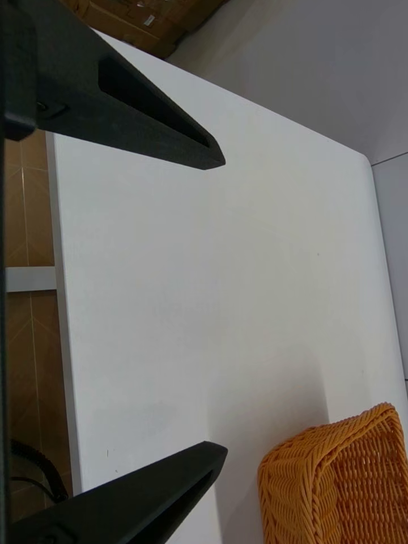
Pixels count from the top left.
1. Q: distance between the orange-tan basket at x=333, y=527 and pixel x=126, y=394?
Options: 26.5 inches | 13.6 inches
13.6 inches
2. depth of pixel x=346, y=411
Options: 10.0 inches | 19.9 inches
19.9 inches
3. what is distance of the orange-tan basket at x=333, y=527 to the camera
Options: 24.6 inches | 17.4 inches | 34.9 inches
17.4 inches
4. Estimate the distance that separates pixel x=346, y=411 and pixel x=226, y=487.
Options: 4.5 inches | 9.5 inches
9.5 inches
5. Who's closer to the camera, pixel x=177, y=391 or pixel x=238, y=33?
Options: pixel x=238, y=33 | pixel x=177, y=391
pixel x=177, y=391
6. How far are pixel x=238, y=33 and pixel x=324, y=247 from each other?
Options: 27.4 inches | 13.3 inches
27.4 inches
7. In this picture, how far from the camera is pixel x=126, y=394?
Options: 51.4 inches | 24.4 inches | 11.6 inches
11.6 inches
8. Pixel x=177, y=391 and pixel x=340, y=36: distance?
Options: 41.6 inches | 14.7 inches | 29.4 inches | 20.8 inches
29.4 inches
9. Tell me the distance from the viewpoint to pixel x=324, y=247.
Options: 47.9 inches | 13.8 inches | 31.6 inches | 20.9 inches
20.9 inches
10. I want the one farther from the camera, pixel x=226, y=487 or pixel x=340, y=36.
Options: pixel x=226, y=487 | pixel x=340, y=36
pixel x=340, y=36
